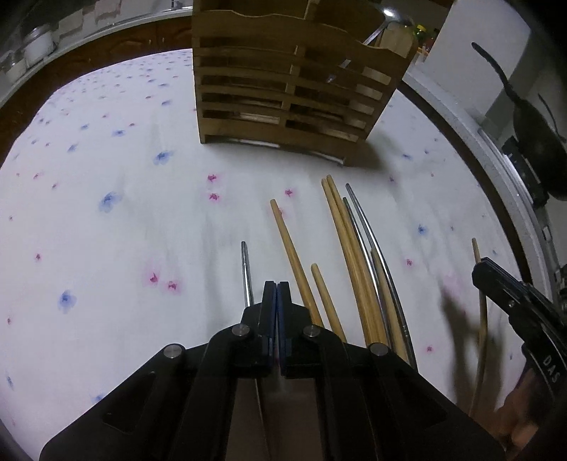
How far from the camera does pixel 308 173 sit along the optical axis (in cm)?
17.2

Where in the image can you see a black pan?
[539,149]

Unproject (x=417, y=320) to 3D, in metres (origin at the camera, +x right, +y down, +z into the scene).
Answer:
(0.108, 0.065, 0.128)

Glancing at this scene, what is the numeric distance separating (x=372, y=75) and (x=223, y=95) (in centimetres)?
10.9

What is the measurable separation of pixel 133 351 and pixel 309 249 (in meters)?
0.126

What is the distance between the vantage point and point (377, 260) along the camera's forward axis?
143 mm

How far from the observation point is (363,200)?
0.170 m

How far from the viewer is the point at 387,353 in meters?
0.063

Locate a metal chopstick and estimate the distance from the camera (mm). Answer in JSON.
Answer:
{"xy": [245, 273], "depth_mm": 125}

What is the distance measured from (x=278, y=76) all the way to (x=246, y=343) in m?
0.153

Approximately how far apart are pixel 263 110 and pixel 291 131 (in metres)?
0.029

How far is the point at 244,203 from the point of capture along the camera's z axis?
148mm

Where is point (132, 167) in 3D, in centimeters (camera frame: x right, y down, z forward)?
(-11.5, -5.3, 14.6)

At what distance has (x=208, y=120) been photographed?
152mm

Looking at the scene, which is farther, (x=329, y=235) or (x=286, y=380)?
(x=329, y=235)

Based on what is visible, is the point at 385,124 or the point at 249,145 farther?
the point at 385,124

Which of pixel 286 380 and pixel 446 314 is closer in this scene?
pixel 286 380

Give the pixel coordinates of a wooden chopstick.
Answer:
(483,319)

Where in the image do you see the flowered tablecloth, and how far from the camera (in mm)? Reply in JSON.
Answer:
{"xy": [124, 231], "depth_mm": 121}

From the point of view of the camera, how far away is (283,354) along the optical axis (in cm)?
7.1

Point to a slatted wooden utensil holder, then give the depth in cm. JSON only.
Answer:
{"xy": [294, 92], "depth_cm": 13.0}

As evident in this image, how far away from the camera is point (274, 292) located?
4.27 inches
